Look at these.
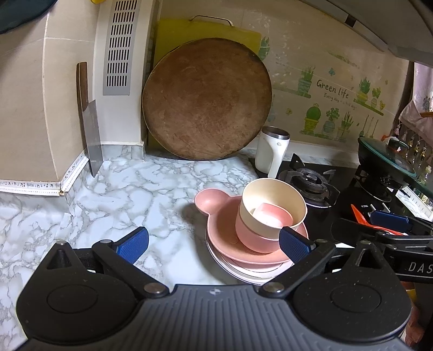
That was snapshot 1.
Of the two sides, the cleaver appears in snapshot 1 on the left.
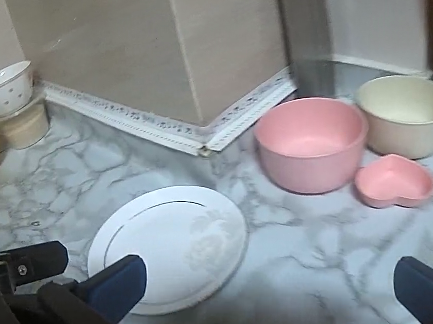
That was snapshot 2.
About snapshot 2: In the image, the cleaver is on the right.
